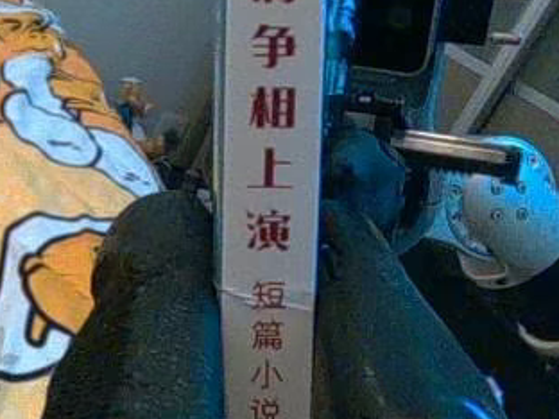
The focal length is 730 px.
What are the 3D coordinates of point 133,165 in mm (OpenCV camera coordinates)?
(-159, -47, 793)

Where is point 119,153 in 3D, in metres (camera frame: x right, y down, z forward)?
(-0.176, -0.062, 0.798)

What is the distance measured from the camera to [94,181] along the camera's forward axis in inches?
27.58

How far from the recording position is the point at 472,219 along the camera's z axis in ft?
1.092

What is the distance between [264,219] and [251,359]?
0.015m

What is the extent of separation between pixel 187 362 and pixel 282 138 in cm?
2.2

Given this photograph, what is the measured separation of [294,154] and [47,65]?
89.6cm

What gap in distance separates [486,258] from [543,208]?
3.4 cm

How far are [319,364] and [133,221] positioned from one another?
2.7cm

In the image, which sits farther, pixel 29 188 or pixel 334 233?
pixel 29 188

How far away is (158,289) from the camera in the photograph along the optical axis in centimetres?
7.1

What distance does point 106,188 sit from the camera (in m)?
0.699

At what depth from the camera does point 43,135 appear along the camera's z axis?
734 mm

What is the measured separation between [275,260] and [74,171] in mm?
659

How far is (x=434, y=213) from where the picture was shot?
295 millimetres

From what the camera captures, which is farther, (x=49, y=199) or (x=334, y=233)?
(x=49, y=199)

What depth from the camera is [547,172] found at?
0.340 m

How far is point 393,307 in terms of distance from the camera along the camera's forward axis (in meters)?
0.072

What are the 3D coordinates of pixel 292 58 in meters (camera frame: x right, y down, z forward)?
(0.001, -0.014, 0.067)

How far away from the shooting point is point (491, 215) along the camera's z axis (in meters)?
0.331
